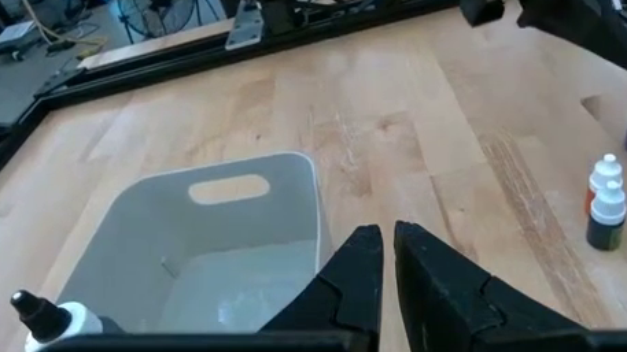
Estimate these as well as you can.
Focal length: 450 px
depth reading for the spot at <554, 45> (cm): 43.1
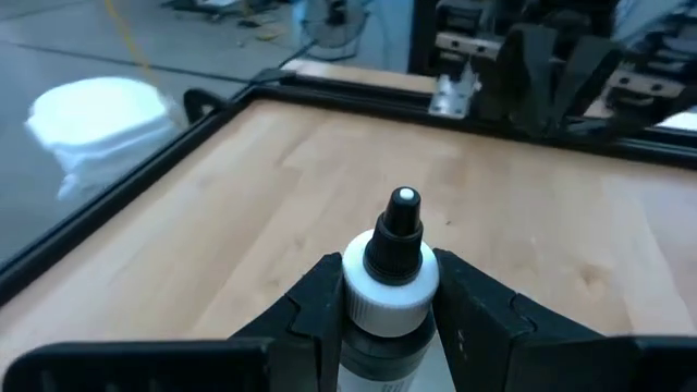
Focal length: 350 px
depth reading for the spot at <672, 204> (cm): 38.9
